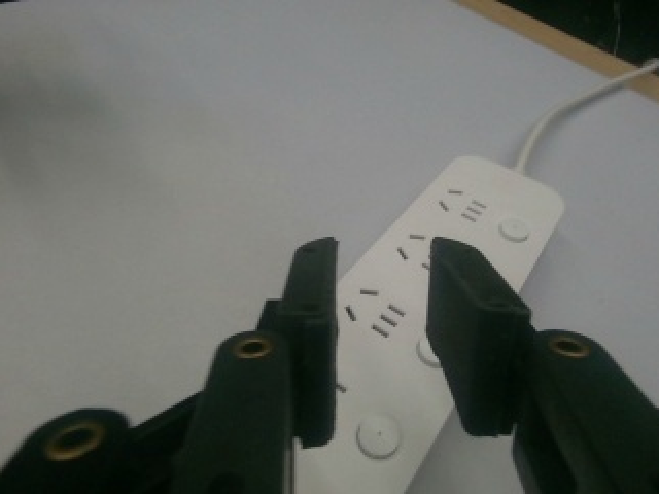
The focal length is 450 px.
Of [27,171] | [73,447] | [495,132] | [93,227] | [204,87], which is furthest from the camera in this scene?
[204,87]

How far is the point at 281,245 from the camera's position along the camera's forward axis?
24.9 centimetres

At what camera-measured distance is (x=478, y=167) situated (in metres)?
0.254

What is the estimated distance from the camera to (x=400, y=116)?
1.120ft

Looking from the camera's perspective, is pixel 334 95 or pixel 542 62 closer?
pixel 334 95

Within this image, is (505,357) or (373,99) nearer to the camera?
(505,357)

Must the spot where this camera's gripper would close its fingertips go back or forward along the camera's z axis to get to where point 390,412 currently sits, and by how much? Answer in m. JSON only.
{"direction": "forward", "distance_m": 0.046}

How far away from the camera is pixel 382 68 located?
0.389 meters

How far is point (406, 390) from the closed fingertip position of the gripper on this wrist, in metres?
0.071

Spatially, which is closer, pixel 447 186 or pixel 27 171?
pixel 447 186

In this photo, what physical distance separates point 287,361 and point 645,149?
366 mm

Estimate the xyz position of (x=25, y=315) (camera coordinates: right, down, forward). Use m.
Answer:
(-0.144, 0.033, 0.211)

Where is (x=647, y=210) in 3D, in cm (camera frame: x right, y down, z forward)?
(20.5, -2.3, 28.3)

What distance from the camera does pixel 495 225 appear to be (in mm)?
224

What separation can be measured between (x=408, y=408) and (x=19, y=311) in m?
0.186

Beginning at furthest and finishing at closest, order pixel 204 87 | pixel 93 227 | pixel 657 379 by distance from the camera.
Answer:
pixel 204 87
pixel 93 227
pixel 657 379

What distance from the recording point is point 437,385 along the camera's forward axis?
0.544 feet

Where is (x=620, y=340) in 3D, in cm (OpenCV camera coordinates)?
(14.5, 4.7, 21.9)

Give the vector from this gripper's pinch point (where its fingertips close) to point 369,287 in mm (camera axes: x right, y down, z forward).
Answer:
(7, 9, 83)

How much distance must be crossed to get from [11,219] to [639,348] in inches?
13.37

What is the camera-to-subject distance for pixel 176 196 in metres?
0.271

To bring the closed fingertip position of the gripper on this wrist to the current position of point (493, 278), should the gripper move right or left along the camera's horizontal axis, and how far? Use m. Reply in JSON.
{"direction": "right", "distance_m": 0.021}

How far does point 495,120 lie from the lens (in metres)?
0.343

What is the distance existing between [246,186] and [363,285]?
0.396 feet

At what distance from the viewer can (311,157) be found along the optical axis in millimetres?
302

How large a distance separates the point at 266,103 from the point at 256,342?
301 millimetres

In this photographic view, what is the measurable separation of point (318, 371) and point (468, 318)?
0.028 meters
